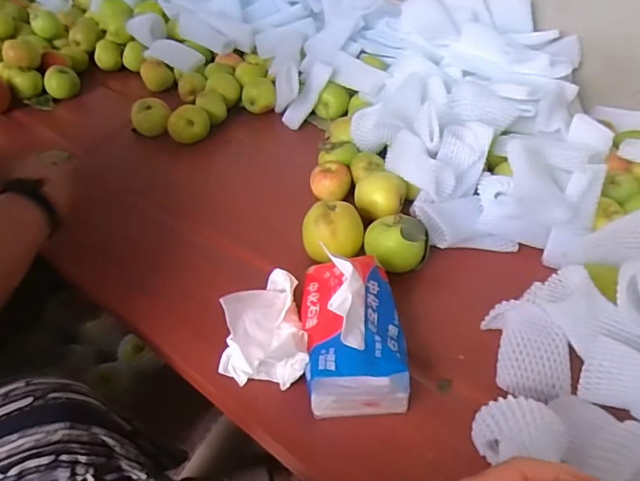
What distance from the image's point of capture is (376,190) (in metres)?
0.635

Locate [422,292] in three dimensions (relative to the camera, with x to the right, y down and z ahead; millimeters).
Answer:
(117, 60, 560)

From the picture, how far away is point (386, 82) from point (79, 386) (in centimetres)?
62.6

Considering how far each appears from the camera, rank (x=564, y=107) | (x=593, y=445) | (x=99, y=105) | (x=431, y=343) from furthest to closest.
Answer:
1. (x=99, y=105)
2. (x=564, y=107)
3. (x=431, y=343)
4. (x=593, y=445)

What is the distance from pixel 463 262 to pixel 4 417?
1.598 feet

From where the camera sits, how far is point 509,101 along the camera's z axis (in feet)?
2.235

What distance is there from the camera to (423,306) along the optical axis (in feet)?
1.780

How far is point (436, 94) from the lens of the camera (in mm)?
731

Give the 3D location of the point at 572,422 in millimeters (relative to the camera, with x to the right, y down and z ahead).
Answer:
(205, 148, 399)

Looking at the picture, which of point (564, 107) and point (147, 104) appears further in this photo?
point (147, 104)

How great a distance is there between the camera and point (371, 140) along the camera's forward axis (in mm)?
721

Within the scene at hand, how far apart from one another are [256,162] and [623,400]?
598mm

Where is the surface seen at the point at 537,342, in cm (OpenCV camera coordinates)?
(20.4, 9.5, 46.1)

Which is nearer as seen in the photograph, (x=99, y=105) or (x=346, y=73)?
(x=346, y=73)

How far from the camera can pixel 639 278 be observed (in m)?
0.435

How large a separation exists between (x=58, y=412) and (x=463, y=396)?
14.48 inches

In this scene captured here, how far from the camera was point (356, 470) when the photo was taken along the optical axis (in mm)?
478

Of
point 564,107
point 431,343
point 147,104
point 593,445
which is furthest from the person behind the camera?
point 147,104

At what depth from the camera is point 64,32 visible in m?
1.071

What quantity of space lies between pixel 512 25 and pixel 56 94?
0.839 m

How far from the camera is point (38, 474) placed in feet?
1.312

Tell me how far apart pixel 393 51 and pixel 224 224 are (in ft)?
1.539

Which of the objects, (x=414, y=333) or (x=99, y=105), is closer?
(x=414, y=333)
